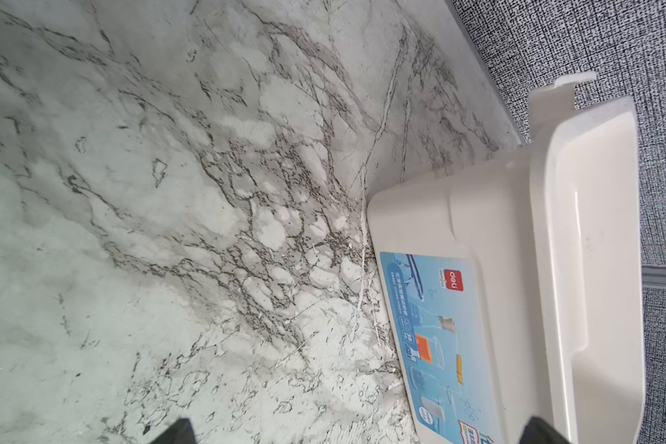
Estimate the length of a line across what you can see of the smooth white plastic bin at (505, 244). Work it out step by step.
True size ≈ 27.2 cm
Opposite edges: (387, 307), (641, 299)
Size in the image = √((641 - 387)² + (307 - 299)²) = 254 px
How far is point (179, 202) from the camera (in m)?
0.213
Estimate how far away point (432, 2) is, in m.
0.379
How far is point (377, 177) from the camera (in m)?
0.329
